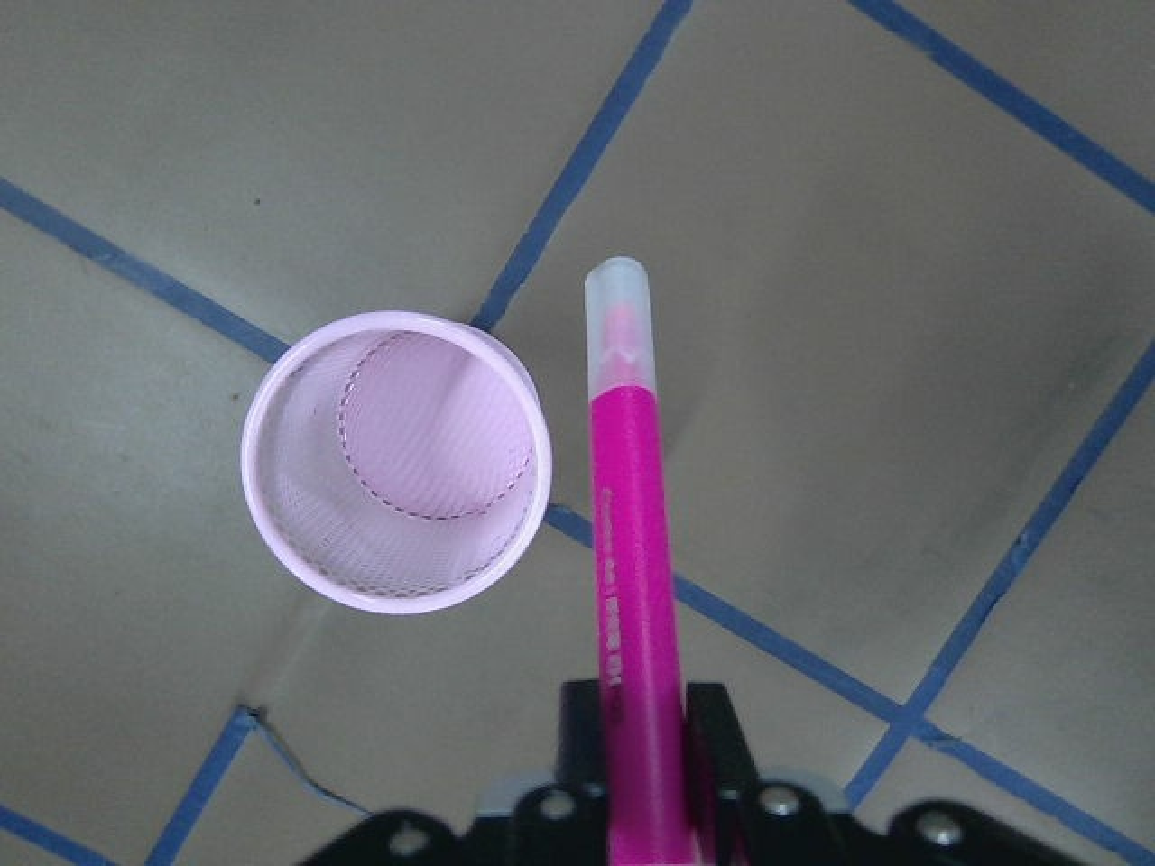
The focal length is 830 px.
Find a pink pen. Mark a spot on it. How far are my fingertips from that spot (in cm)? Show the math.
Where the fingertips would meet: pixel (644, 740), depth: about 16.0 cm
Pink pen: pixel (652, 830), depth: about 13.8 cm
Forward = object depth - fingertip depth = 13.8 - 16.0 = -2.2 cm
Right of the fingertips: about 0.0 cm
Down from the fingertips: about 0.7 cm
Straight-line distance = sqrt(forward^2 + right^2 + down^2) = sqrt((-2.2)^2 + 0.0^2 + 0.7^2) = 2.3 cm
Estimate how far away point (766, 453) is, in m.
0.345
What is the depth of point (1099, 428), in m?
0.350
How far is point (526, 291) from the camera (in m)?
0.331
